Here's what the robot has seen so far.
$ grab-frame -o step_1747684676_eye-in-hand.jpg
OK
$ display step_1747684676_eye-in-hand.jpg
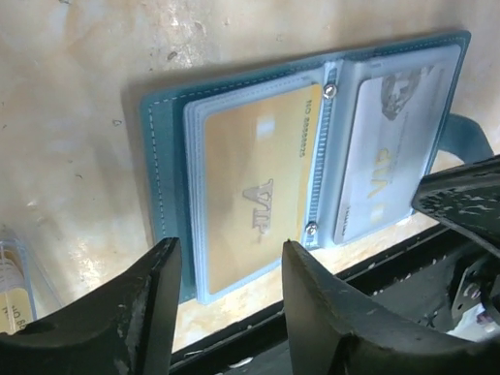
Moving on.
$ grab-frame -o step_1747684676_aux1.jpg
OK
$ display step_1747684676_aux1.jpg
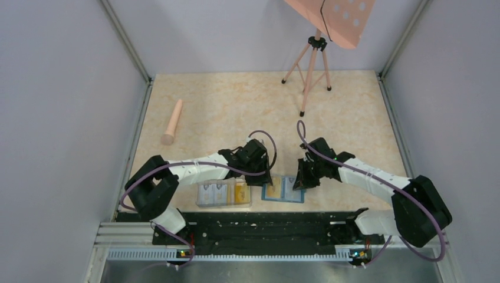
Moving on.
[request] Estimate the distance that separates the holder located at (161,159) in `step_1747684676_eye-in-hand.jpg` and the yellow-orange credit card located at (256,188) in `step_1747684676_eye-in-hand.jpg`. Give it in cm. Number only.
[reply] 4.2
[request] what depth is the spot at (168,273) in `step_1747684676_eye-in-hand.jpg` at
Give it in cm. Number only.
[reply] 11.7
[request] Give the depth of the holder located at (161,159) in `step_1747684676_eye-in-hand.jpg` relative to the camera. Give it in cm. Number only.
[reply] 15.3
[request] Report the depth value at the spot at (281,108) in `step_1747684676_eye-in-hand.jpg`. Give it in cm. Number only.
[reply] 16.1
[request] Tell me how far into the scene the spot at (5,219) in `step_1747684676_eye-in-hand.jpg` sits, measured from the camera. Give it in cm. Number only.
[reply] 13.5
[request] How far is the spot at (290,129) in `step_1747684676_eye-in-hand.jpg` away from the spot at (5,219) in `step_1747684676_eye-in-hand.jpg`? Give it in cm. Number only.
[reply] 10.9
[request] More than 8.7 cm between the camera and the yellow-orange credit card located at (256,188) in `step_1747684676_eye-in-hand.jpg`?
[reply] Yes
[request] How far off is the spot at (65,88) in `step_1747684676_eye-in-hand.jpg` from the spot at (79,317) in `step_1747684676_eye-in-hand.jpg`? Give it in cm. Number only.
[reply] 7.6
